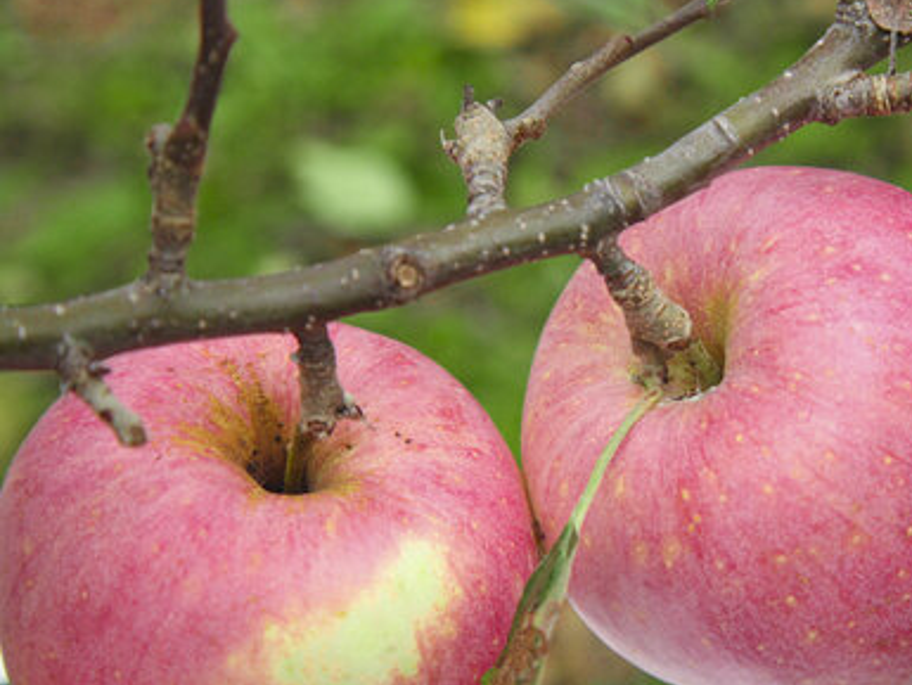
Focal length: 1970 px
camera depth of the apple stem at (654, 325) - 11 inches
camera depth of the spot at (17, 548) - 11 inches
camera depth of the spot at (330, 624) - 10 inches
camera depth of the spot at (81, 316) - 10 inches
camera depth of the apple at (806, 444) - 11 inches
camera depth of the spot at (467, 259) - 10 inches
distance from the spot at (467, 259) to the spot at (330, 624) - 2 inches
